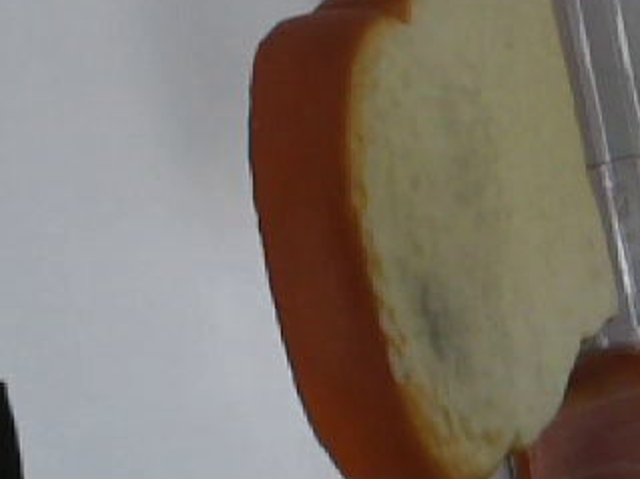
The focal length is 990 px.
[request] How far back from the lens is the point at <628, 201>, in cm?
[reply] 28.5
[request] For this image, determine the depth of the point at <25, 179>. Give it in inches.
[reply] 11.4
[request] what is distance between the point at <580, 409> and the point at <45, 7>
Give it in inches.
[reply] 7.5
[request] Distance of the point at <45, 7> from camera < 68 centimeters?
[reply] yes
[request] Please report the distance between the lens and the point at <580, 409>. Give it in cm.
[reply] 28.5
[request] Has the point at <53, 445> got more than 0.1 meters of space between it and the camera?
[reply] yes
